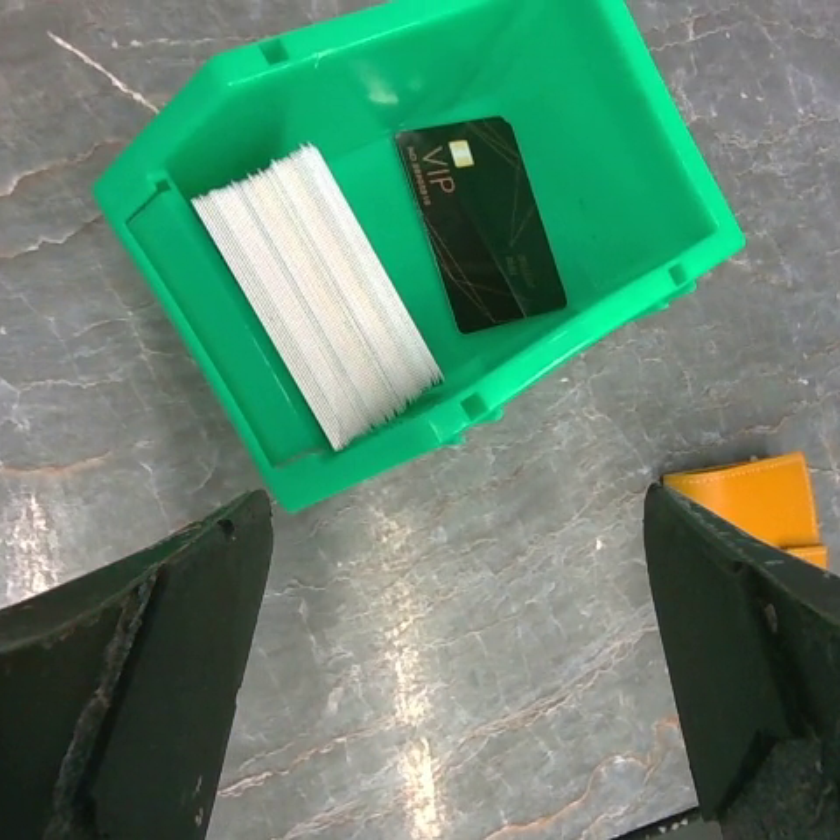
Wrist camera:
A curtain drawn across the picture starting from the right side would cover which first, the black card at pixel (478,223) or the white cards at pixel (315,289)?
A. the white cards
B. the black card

B. the black card

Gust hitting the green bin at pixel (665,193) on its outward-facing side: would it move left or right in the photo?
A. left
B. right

A. left

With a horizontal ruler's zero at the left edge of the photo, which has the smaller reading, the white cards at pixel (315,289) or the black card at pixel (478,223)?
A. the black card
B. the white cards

B. the white cards

